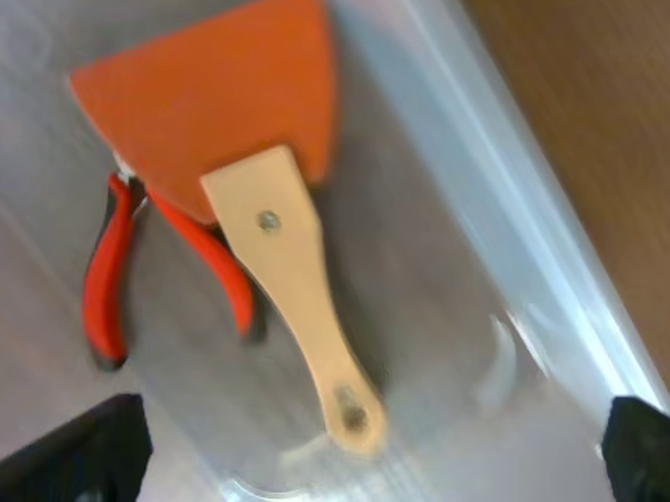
Would a sideways shift to the camera's left take the gripper away from or toward the wooden handle?

Toward

If this picture were rotated 90 degrees clockwise, which of the orange scraper or the wooden handle would be further left?

The wooden handle

If you cropped rows off the top of the photo one at a time, which of the orange scraper or the wooden handle would disappear first?

The orange scraper

